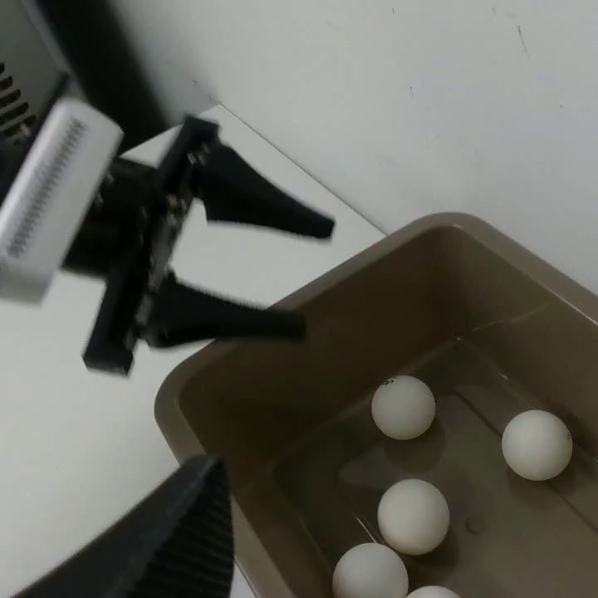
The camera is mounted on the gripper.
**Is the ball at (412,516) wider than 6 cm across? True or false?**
false

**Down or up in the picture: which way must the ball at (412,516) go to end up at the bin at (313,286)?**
up

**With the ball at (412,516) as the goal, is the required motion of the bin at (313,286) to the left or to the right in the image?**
right

